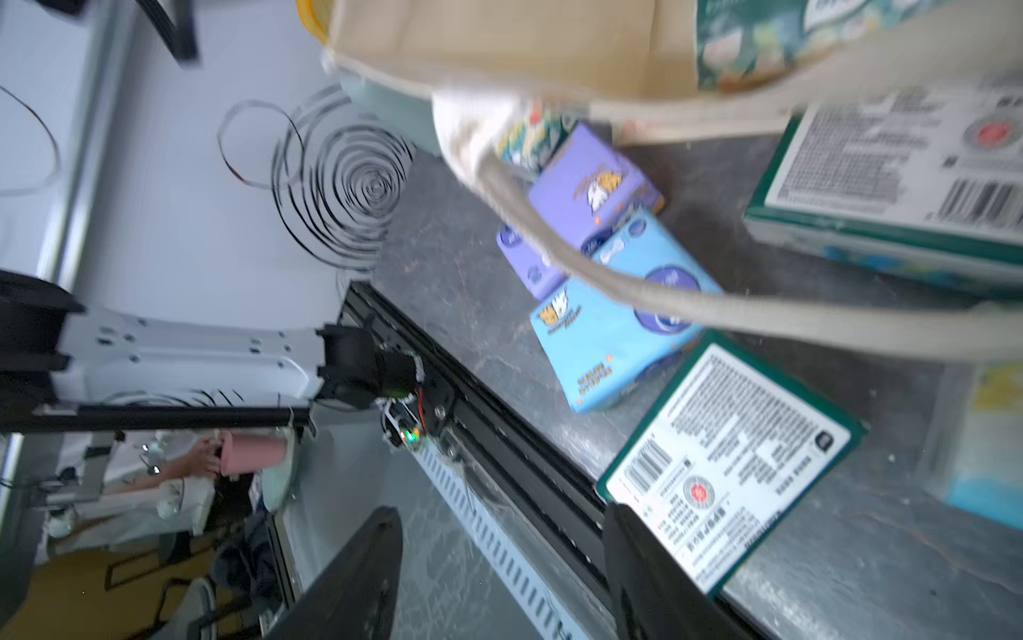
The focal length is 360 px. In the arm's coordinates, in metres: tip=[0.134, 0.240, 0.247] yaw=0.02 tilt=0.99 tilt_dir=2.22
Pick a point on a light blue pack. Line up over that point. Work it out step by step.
Light blue pack: pixel (609, 345)
Spot straight below the gripper: (698, 471)
Offset right in the picture: about -0.052 m
Offset up in the picture: about 0.083 m
Picture right, in the arm's axes = (cos(yaw), sin(yaw)) = (cos(0.02), sin(0.02)) = (1.000, 0.020)
Picture up, in the arm's axes = (-sin(yaw), cos(yaw)) = (-0.020, 1.000)
Move = offset right * picture right + offset up * picture up = -0.052 * (1.000, 0.020) + 0.083 * (-0.020, 1.000) = (-0.054, 0.082) m
Target = tip + move = (0.134, 0.240) + (-0.054, 0.082) = (0.080, 0.322) m
Length of the move = sqrt((-0.054)^2 + 0.082^2) = 0.098 m
Already lined up (within 0.02 m)? 0.098 >= 0.02, so no
